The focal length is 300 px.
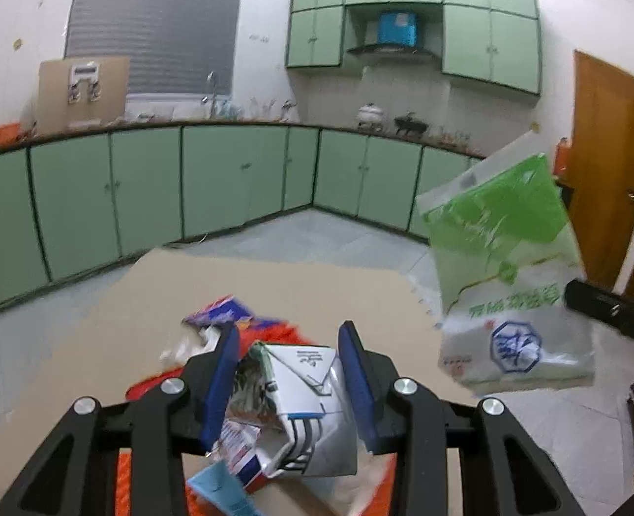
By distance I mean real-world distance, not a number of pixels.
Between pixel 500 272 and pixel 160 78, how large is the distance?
2.303m

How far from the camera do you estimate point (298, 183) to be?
8.264 feet

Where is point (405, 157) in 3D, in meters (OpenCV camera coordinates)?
(0.688, -0.768, 2.178)

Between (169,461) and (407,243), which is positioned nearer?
(169,461)

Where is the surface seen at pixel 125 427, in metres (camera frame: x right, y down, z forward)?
(-0.050, 0.046, 0.059)

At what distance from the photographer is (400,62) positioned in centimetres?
224.5

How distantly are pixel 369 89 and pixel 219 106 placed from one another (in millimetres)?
1460

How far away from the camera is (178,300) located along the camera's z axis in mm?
447

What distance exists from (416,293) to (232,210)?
1700 millimetres

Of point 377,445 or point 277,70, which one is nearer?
point 377,445

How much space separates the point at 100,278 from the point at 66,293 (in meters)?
0.215

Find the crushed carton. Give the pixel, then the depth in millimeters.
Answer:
(303,407), 91 millimeters

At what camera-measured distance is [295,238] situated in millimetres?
2125

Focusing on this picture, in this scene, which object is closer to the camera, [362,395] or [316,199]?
[362,395]

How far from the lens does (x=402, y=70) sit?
2383mm

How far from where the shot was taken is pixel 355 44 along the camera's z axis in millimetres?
2353

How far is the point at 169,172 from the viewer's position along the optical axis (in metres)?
1.508

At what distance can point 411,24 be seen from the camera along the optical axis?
6.341 feet
